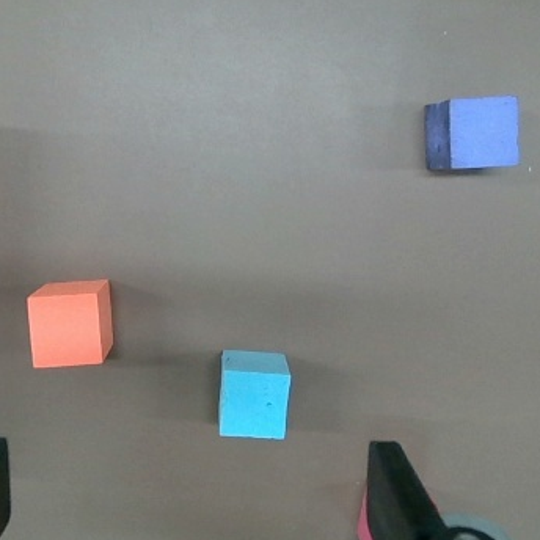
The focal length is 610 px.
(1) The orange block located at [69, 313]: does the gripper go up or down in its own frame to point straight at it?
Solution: Down.
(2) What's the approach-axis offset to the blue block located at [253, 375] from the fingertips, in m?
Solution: Around 0.354 m.
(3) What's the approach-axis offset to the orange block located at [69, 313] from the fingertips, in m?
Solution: Around 0.348 m.
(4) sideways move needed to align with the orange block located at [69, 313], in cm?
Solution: Left 12.5 cm.
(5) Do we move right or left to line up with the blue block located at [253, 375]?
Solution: Right.
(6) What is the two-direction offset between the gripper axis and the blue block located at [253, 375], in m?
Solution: Right 0.030 m and down 0.099 m.
